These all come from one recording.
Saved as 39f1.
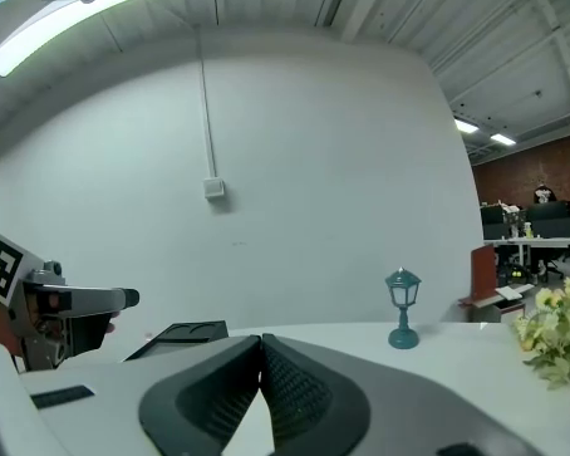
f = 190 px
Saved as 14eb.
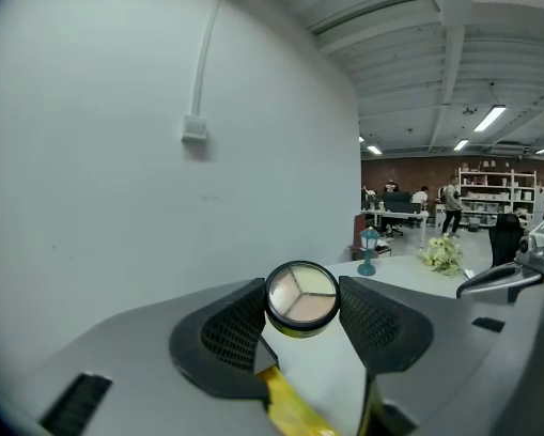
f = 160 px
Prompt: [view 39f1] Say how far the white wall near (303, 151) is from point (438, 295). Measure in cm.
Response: 124.5 cm.

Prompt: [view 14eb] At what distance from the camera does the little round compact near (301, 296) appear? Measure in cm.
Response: 9.2 cm.

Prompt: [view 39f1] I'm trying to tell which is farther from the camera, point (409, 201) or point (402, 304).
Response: Point (409, 201).

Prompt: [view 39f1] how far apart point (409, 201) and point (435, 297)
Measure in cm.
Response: 64.4 cm.

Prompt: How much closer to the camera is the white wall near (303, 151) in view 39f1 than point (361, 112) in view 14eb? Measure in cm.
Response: 149.8 cm.

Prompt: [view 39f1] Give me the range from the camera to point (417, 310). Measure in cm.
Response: 99.0 cm.

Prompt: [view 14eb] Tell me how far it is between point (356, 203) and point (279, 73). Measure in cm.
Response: 160.4 cm.

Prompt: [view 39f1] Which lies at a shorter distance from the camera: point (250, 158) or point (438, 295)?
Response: Point (250, 158).

